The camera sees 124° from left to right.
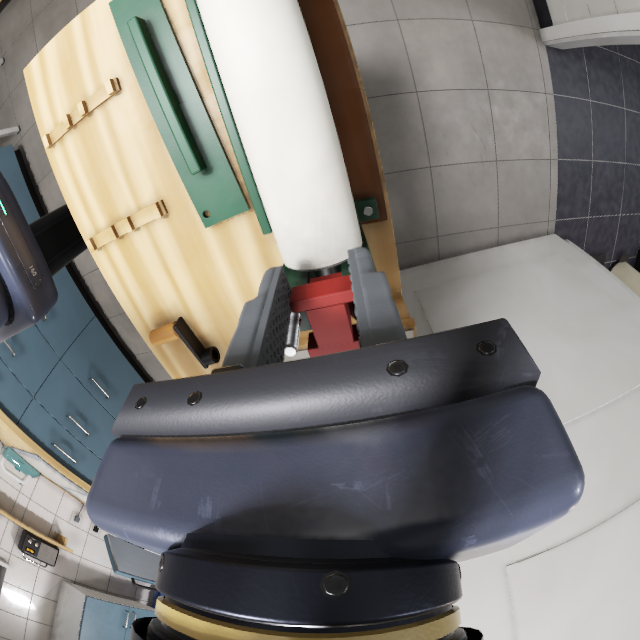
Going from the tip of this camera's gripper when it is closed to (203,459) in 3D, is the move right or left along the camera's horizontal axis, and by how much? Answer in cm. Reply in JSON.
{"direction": "left", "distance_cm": 2.4}

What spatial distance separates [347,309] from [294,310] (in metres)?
0.03

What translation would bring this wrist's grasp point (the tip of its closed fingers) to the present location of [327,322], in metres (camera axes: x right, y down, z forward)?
(0.004, 0.026, 0.001)

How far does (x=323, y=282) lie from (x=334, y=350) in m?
0.04

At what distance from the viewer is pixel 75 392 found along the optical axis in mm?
1077

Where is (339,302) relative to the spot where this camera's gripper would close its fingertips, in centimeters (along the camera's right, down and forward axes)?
(1.0, 1.6, -0.7)

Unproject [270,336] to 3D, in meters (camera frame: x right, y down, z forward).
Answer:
(-0.019, 0.006, 0.112)

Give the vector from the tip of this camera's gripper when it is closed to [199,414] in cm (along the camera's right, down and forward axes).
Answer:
(-2.9, 4.7, -8.9)

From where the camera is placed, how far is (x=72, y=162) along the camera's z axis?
0.878 feet

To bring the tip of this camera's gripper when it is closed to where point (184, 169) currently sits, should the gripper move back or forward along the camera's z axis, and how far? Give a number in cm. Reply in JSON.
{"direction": "forward", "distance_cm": 13.3}

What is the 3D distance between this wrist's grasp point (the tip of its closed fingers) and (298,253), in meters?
0.03

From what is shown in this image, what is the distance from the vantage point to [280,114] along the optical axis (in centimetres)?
12.4

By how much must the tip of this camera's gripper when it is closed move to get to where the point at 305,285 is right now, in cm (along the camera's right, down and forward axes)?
(-0.7, 0.6, 0.3)

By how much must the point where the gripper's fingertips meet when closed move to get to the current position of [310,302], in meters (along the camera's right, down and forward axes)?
(-0.004, 0.016, -0.007)

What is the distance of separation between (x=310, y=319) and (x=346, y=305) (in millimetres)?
22

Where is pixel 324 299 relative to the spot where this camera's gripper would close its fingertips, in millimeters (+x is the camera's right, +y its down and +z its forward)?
(3, 14, -8)

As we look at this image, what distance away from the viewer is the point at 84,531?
1173 mm

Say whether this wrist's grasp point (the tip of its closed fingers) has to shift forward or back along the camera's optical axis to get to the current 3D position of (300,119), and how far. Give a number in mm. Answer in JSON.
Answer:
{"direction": "back", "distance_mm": 27}

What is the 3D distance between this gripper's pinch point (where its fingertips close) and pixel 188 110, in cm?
26.6

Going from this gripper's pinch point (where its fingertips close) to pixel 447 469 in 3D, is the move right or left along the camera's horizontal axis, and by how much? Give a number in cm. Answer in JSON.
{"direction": "right", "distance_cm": 2.1}
